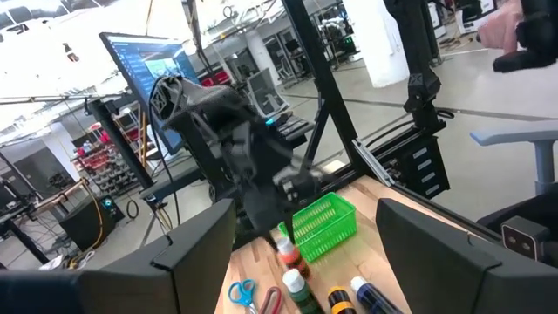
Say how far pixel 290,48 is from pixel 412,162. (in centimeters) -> 460 cm
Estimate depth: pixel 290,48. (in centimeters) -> 495 cm
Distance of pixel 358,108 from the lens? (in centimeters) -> 397 cm
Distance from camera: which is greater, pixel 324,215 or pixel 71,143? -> pixel 71,143
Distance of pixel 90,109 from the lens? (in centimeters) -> 109 cm
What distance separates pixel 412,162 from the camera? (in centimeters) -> 80 cm
